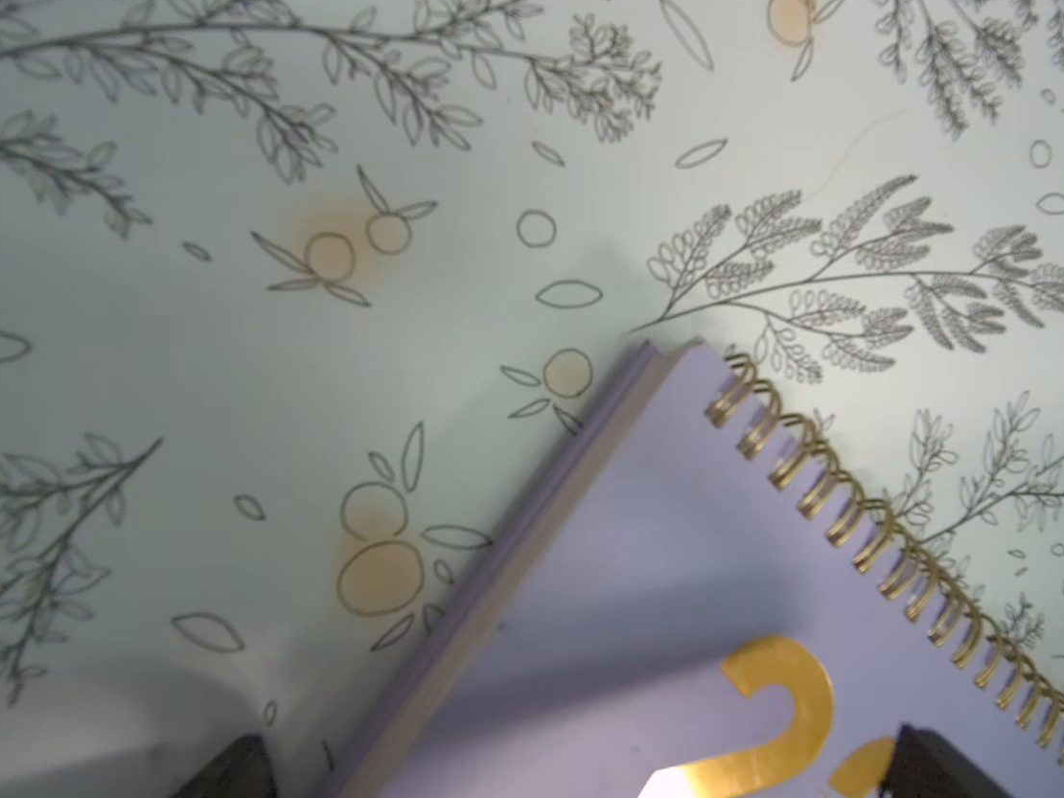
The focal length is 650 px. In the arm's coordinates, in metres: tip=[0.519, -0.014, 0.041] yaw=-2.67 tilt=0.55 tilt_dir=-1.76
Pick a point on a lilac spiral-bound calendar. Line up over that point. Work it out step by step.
Lilac spiral-bound calendar: pixel (603, 785)
Where the gripper would land: (547, 713)
Error right in the picture ≈ 0.010 m
Error up in the picture ≈ -0.014 m
Picture right, in the arm's axes = (cos(yaw), sin(yaw)) = (cos(-2.67), sin(-2.67)) = (-0.891, -0.454)
Picture up, in the arm's axes = (-sin(yaw), cos(yaw)) = (0.454, -0.891)
Move = error right × picture right + error up × picture up = 0.010 × (-0.891, -0.454) + (-0.014) × (0.454, -0.891) = (-0.015, 0.008) m
Goal = tip + move = (0.519, -0.014) + (-0.015, 0.008) = (0.504, -0.006) m
Distance to move = √((-0.015)² + 0.008²) = 0.017 m
Already lined up (within 0.02 m)? 0.017 < 0.02, so yes
